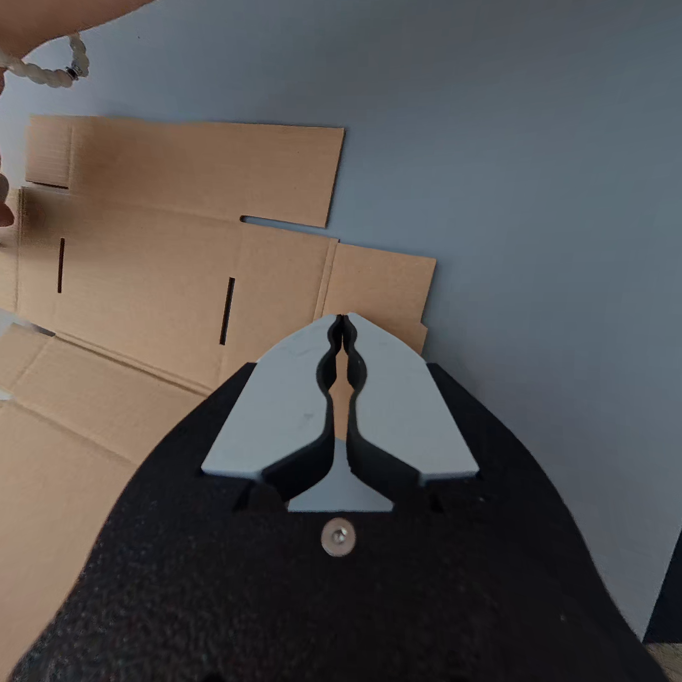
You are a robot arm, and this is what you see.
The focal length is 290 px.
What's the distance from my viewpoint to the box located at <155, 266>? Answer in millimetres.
186 millimetres
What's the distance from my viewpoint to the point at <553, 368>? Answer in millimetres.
121 millimetres
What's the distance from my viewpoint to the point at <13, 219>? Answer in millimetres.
207 millimetres
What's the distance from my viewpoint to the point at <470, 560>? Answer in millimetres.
46 millimetres
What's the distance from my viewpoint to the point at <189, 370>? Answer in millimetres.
185 millimetres
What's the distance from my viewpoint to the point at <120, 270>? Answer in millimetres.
196 millimetres
